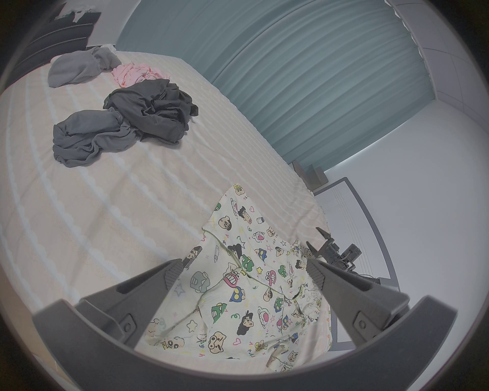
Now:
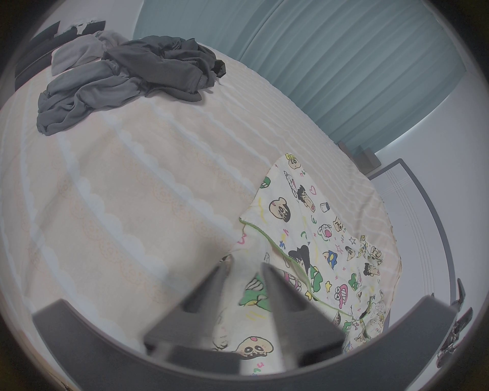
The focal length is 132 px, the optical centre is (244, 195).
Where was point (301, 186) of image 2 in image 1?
[242, 207]
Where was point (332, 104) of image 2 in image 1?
[290, 129]
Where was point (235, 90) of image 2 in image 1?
[204, 127]
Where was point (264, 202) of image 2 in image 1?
[215, 219]
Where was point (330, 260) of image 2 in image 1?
[260, 254]
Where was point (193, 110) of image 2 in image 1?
[173, 154]
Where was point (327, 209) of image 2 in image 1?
[262, 222]
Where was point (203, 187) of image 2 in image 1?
[182, 211]
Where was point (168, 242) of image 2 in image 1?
[167, 240]
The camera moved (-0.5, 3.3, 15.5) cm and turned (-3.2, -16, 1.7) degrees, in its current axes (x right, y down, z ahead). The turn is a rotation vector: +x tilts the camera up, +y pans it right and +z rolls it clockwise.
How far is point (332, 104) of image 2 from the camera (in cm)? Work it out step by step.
In image 1: (290, 129)
Lens distortion: too large to triangulate
Depth by eye ≈ 94.8 cm
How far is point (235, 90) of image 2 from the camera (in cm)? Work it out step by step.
In image 1: (204, 127)
Lens distortion: too large to triangulate
Depth by eye ≈ 36.8 cm
